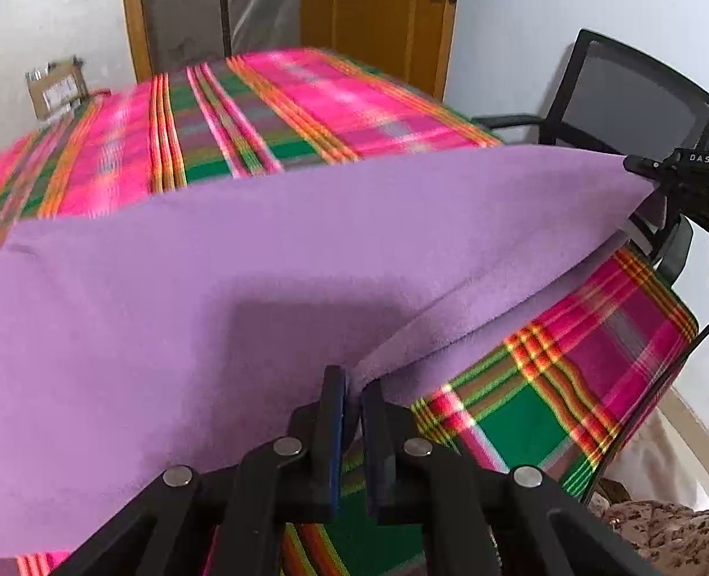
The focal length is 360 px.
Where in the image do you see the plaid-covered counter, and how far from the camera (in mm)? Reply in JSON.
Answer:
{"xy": [298, 108], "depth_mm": 348}

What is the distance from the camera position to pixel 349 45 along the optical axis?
1.157m

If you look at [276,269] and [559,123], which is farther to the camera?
[559,123]

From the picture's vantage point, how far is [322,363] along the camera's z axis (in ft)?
0.455

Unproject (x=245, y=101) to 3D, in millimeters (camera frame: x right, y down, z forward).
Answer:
(-130, -224, 369)

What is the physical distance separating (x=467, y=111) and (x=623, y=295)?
3.654 ft

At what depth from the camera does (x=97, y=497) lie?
0.302ft

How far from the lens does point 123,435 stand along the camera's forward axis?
0.358ft

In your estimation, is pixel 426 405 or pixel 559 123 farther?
pixel 559 123

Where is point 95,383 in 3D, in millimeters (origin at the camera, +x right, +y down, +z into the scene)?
(-112, 42, 119)

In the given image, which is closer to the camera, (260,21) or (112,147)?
(112,147)

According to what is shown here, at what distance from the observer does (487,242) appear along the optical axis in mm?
188

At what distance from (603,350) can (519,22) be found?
3.434 feet

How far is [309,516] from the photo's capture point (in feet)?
0.205

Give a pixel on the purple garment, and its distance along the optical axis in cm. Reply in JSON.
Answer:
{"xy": [240, 282], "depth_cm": 15.9}

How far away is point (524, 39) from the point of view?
750 millimetres

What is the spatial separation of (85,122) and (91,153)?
17.5cm

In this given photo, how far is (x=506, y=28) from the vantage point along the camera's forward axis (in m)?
0.777

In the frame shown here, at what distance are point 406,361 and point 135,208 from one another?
0.188 metres
